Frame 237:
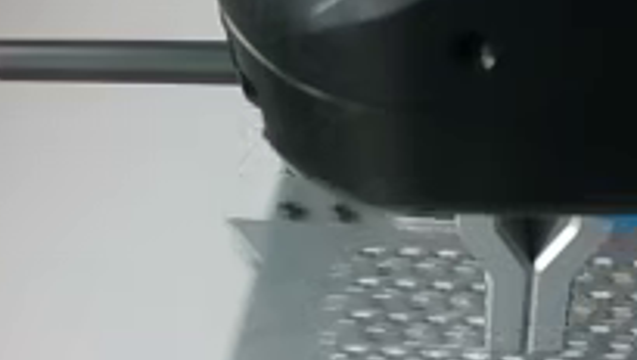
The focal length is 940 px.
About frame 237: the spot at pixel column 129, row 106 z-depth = 66.4 inches
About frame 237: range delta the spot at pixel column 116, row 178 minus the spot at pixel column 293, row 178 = 40.7 inches
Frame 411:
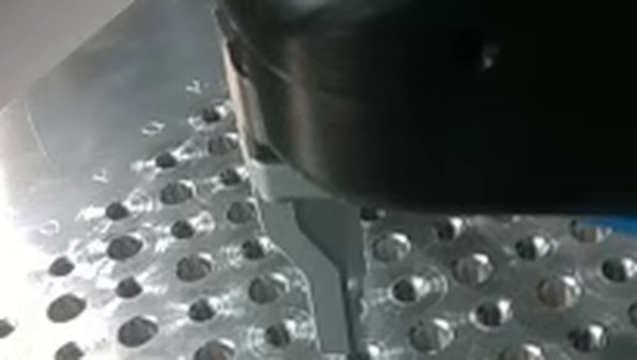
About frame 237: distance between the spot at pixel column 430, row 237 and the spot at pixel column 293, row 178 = 3.6 inches
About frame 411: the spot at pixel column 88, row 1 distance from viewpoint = 13.6 inches
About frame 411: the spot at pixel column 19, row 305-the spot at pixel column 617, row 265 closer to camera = The spot at pixel column 617, row 265
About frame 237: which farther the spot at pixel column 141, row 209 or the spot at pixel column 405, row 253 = The spot at pixel column 141, row 209
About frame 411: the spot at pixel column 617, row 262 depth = 7.6 inches
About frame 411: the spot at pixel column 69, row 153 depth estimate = 10.4 inches
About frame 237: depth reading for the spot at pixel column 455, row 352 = 17.6 inches
